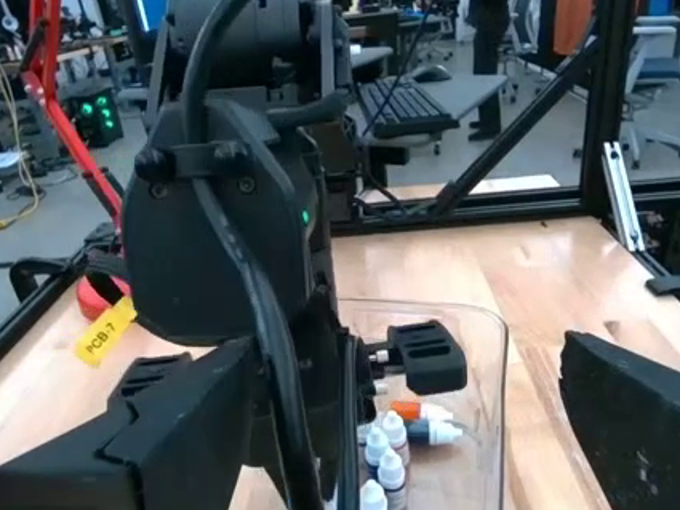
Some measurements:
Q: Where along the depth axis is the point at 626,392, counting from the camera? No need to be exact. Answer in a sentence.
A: The distance between the lens and the point at 626,392 is 0.08 m.
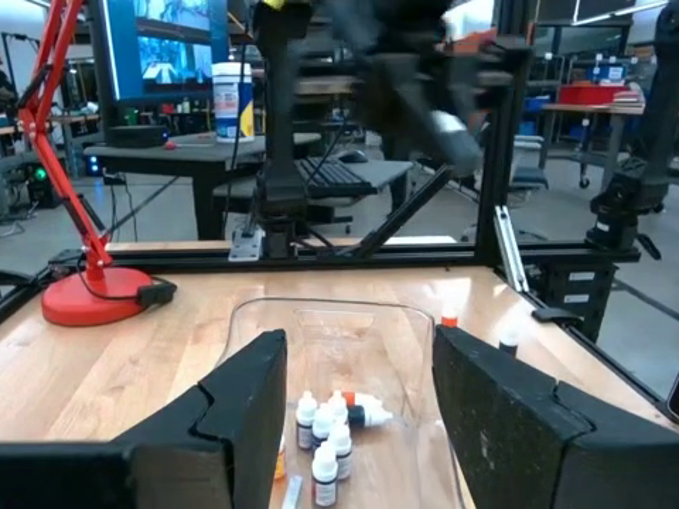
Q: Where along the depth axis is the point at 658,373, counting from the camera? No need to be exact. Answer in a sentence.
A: The distance between the lens and the point at 658,373 is 1.92 m.
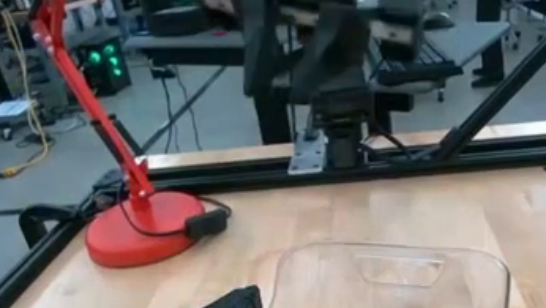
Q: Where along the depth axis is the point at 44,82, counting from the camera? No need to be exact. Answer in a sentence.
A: The distance between the lens and the point at 44,82 is 4.12 m.
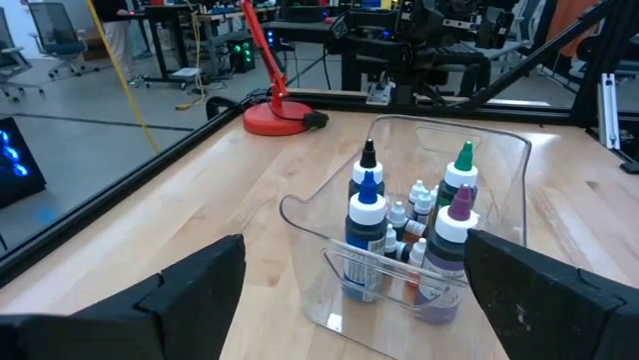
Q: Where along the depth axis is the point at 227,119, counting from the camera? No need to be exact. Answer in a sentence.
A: The distance between the lens and the point at 227,119 is 0.68 m.
